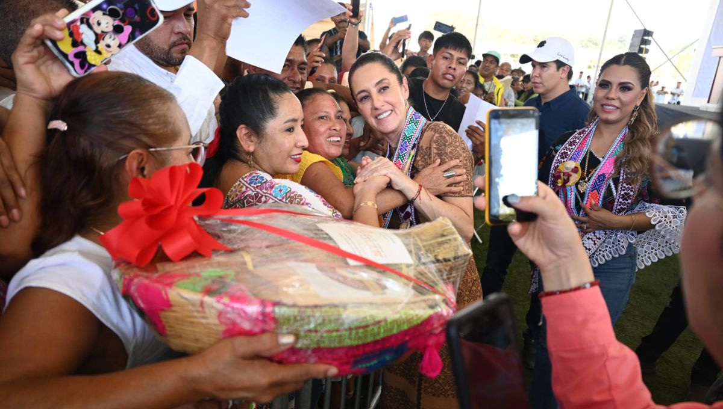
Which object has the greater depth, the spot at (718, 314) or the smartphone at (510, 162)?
smartphone at (510, 162)
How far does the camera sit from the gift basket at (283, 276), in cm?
66.6
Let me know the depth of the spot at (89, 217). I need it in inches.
34.1
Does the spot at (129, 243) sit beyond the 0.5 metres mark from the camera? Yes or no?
Yes.
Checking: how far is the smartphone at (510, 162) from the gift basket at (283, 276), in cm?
36.3
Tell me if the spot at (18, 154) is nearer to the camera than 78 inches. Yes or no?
Yes.
